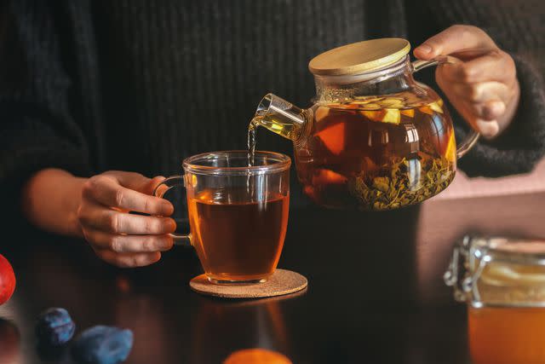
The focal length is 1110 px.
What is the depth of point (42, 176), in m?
1.22
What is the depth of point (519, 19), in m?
1.31
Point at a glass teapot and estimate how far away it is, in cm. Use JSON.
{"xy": [368, 129], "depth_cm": 91.4}
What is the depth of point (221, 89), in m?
1.31
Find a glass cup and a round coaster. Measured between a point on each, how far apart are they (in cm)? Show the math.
Glass cup: pixel (235, 212), depth ≈ 90.2 cm
Round coaster: pixel (255, 290), depth ≈ 90.2 cm
Gap in the image plane ≈ 6.5 cm
Depth gap = 90.2 − 90.2 = 0.0 cm
Total distance = √(gap in the image plane² + depth gap²) = √(6.5² + 0.0²) = 6.5 cm
